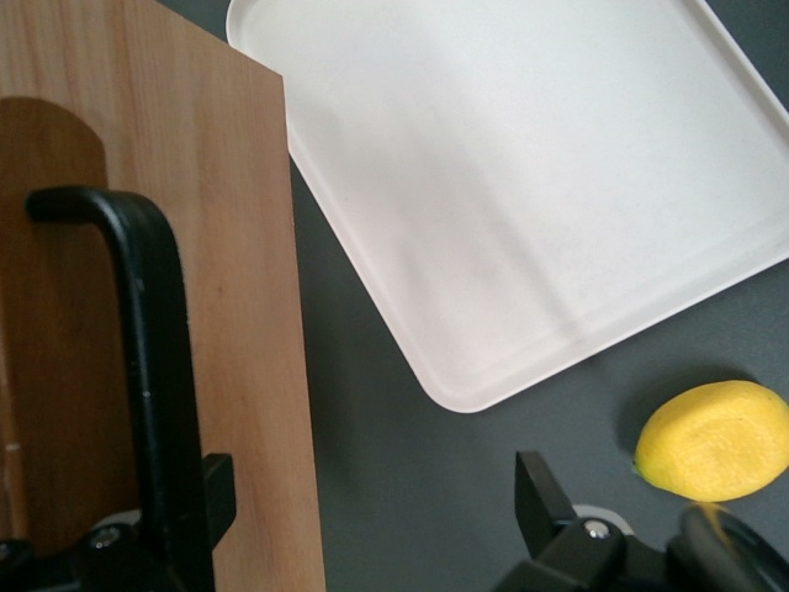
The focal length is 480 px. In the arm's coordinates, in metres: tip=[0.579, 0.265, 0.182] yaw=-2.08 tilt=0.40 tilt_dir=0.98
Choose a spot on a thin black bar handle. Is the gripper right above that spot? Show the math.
Thin black bar handle: at (154, 370)
Where the gripper would land: (497, 345)
Offset right in the image ~ -0.015 m
Offset up in the image ~ 0.045 m, ignoring height (the point only appears below the landing spot because of the viewpoint)
Image right, in the arm's axes = (cos(yaw), sin(yaw)) = (cos(-2.08), sin(-2.08)) = (-0.487, -0.873)
Image up, in the arm's axes = (-sin(yaw), cos(yaw)) = (0.873, -0.487)
Move = offset right * image right + offset up * image up = -0.015 * (-0.487, -0.873) + 0.045 * (0.873, -0.487) = (0.047, -0.009) m
Target = tip + move = (0.579, 0.265) + (0.047, -0.009) = (0.626, 0.256) m
Length of the move = sqrt(0.047**2 + (-0.009)**2) = 0.048 m
Lined up (within 0.02 m)? 0.048 >= 0.02, so no
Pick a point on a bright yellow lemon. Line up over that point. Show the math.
Bright yellow lemon: at (720, 442)
Where the gripper would land: (497, 345)
Offset right in the image ~ 0.128 m
Offset up in the image ~ -0.037 m
Image right, in the arm's axes = (cos(yaw), sin(yaw)) = (cos(-2.08), sin(-2.08)) = (-0.487, -0.873)
Image up, in the arm's axes = (-sin(yaw), cos(yaw)) = (0.873, -0.487)
Move = offset right * image right + offset up * image up = 0.128 * (-0.487, -0.873) + (-0.037) * (0.873, -0.487) = (-0.095, -0.094) m
Target = tip + move = (0.579, 0.265) + (-0.095, -0.094) = (0.484, 0.171) m
Length of the move = sqrt((-0.095)**2 + (-0.094)**2) = 0.134 m
Lined up to begin with (within 0.02 m)? 0.134 >= 0.02, so no
